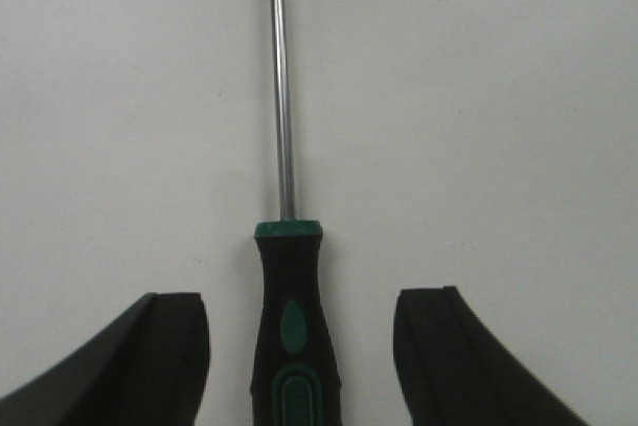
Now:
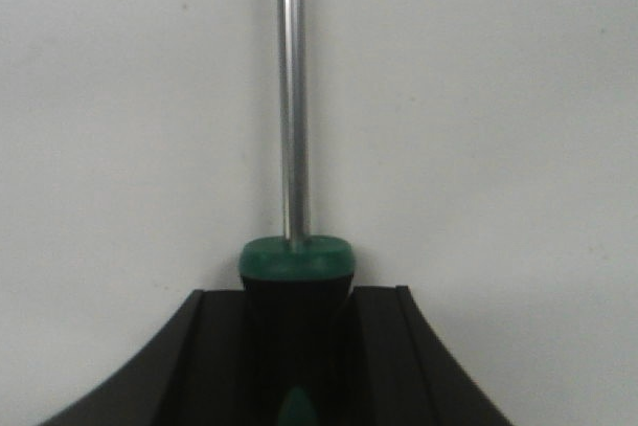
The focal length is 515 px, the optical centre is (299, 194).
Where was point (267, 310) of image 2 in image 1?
[266, 260]
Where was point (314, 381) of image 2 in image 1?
[292, 303]
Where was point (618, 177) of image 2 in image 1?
[486, 201]
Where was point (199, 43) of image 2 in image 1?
[232, 115]
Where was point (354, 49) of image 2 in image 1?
[323, 121]
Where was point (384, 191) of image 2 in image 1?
[341, 205]
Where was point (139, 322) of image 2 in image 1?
[185, 285]
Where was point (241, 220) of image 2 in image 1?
[252, 221]
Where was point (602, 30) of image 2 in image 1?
[470, 114]
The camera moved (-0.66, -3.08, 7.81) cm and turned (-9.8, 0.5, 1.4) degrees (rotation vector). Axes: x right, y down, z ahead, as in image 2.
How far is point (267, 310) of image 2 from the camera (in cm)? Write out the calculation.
Same point in image 1: (266, 260)
Lens distortion: small
With the camera's turn undone = (266, 260) rotated by (9.8, -0.5, -1.4) degrees = (262, 172)
Shift in y = 172 - 310 = -138 px
Pixels from centre = 172 - 194 = -22 px
Depth = (focal length × move down - pixels from centre × move ahead) / shift = (515 × (-3.08) - (-22) × 7.81) / (-138) = (-1586.2 - (-171.82)) / (-138) = -1414.38 / (-138) = 10.2 cm
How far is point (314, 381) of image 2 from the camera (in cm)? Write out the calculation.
Same point in image 1: (292, 303)
Lens distortion: small
With the camera's turn undone = (292, 303) rotated by (9.8, -0.5, -1.4) degrees = (289, 214)
Shift in y = 214 - 381 = -167 px
Pixels from centre = 214 - 194 = 20 px
Depth = (focal length × move down - pixels from centre × move ahead) / shift = (515 × (-3.08) - 20 × 7.81) / (-167) = (-1586.2 - 156.2) / (-167) = -1742.4 / (-167) = 10.4 cm
